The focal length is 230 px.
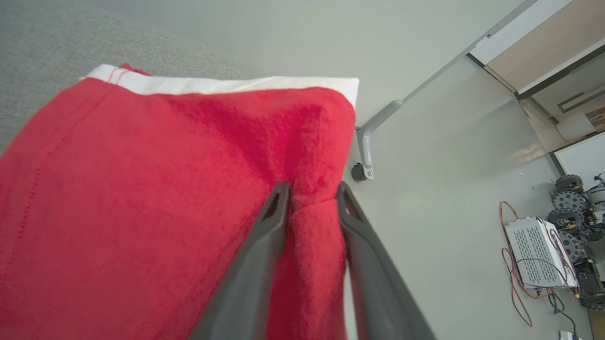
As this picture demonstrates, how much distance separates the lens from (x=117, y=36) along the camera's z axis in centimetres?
19.6

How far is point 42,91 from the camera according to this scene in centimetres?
15.6

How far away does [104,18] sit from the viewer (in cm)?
19.5

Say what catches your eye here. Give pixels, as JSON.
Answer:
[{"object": "garment", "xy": [142, 189]}]

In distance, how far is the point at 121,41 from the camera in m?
0.197

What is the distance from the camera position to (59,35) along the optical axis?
0.182 meters

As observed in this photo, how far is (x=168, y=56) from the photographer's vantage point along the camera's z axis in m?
0.222

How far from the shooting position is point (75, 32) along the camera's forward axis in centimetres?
18.5
